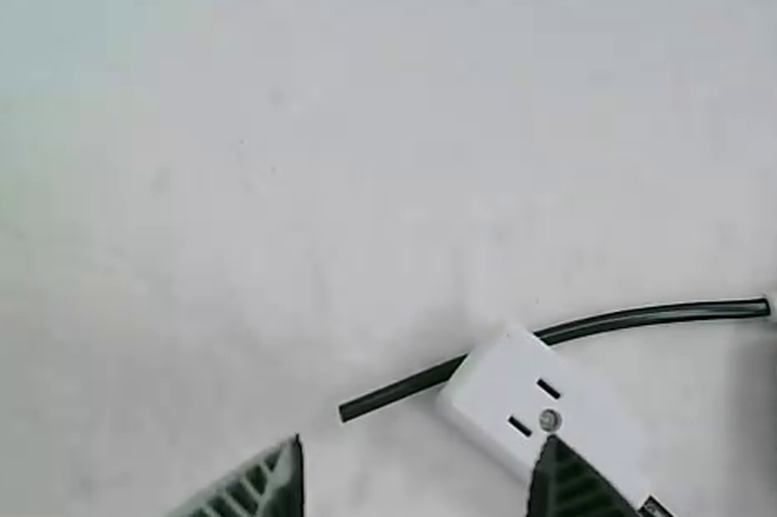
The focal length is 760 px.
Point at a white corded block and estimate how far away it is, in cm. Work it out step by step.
Position in the image: (516, 394)
Endpoints: (466, 360), (647, 496)
Span in pixels = sqrt((647 - 466)^2 + (496 - 360)^2) = 226 px
Physical span ≈ 5.2 cm
Distance = focal length * physical span / span in pixels = 760 * 5.2 / 226 = 17.5 cm
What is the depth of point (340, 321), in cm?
19.5
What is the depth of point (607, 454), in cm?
17.4
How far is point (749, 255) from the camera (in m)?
0.20
